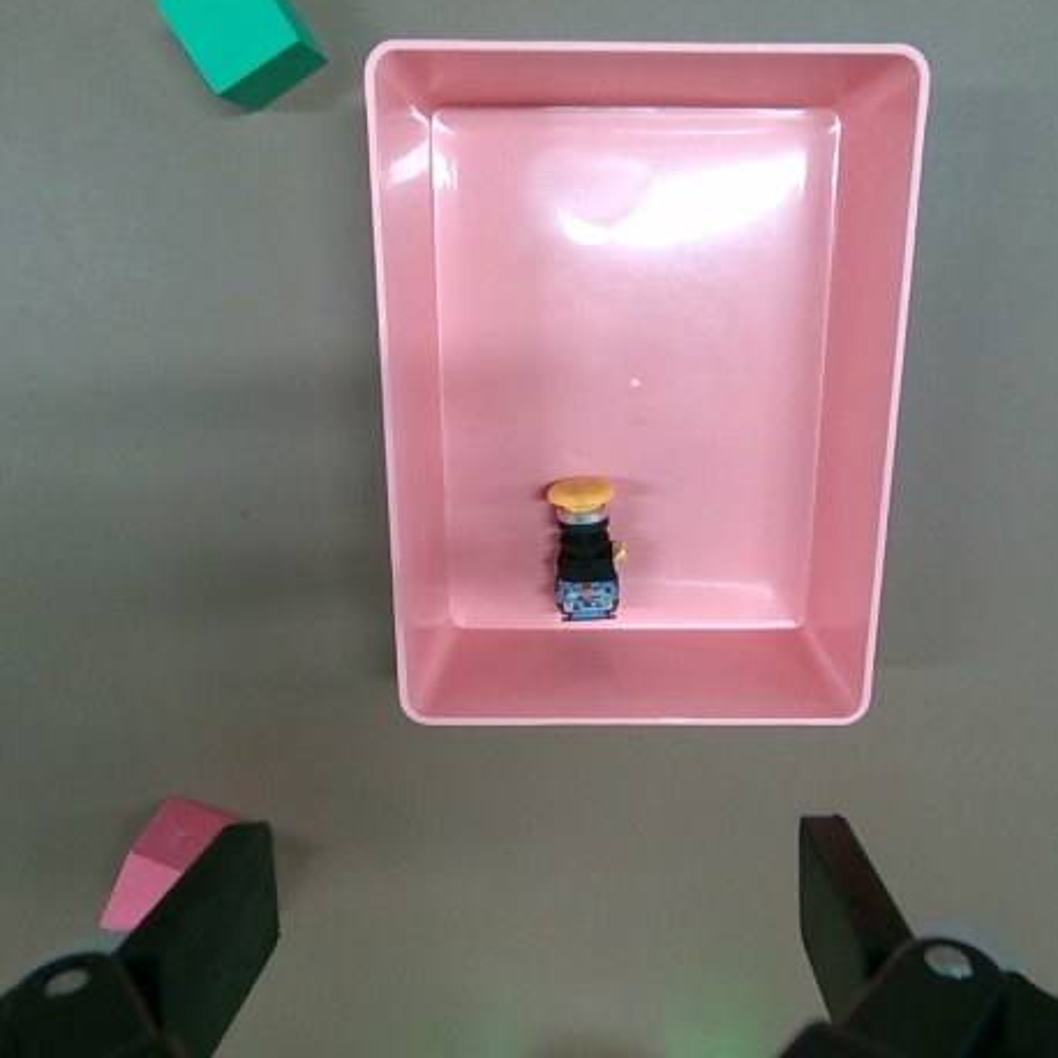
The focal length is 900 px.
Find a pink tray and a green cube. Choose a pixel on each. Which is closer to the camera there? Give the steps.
Pink tray: pixel (645, 248), depth ≈ 49.3 cm
Green cube: pixel (229, 12), depth ≈ 41.5 cm
Compare the depths: 41.5 < 49.3
Closer: green cube
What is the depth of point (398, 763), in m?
0.581
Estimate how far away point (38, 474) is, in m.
0.527
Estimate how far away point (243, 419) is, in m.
0.519
